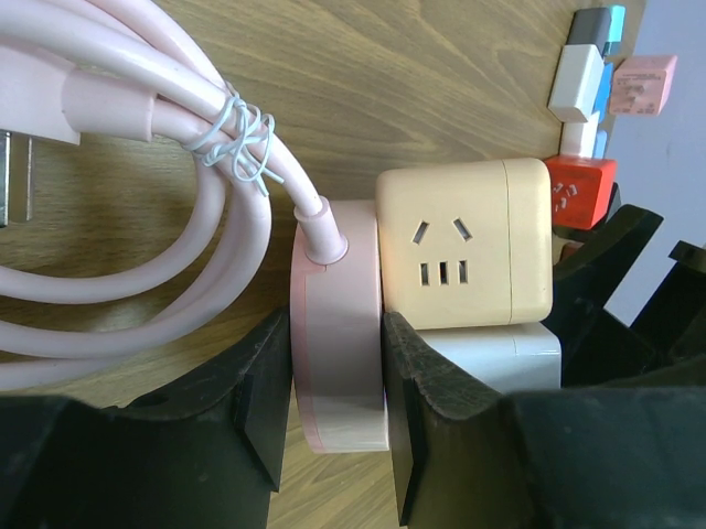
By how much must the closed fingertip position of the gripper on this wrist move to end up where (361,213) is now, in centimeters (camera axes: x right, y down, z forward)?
(0.8, -3.6, 0.1)

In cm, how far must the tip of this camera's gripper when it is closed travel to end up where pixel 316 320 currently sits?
1.5

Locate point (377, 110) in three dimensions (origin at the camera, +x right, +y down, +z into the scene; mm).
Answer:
(11, -81, 219)

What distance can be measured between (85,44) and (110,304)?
8.9 centimetres

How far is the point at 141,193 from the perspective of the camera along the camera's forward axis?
0.140m

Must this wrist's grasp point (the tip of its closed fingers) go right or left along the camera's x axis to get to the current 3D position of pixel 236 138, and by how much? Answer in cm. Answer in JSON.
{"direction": "left", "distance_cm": 2.2}

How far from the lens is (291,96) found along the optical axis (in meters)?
0.176

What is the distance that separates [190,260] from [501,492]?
108mm

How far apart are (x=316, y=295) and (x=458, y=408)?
0.250ft

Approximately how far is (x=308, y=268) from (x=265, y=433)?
0.056 m

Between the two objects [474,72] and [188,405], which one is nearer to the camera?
[188,405]

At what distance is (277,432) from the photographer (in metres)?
0.116

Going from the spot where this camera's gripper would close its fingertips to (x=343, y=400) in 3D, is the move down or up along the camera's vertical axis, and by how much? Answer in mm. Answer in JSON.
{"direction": "down", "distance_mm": 26}

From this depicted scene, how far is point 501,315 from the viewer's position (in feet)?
0.479

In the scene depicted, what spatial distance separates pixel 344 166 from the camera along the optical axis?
212 millimetres

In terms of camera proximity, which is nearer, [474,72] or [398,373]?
[398,373]

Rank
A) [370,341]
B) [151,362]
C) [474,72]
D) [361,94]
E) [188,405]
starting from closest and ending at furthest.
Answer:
[188,405], [370,341], [151,362], [361,94], [474,72]

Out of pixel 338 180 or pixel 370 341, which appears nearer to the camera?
pixel 370 341

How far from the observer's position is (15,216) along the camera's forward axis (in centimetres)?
11.3

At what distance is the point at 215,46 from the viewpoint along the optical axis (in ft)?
0.480

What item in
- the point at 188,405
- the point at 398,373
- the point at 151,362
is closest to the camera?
the point at 188,405

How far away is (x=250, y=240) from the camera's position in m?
0.120

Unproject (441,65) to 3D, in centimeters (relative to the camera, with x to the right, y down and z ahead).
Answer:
(5.1, -12.1, 25.3)

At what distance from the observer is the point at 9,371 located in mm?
117

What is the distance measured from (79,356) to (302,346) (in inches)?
2.47

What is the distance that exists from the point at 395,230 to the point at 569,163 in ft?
1.108

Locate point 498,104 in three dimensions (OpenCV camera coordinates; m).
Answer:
(0.107, -0.125, 0.323)
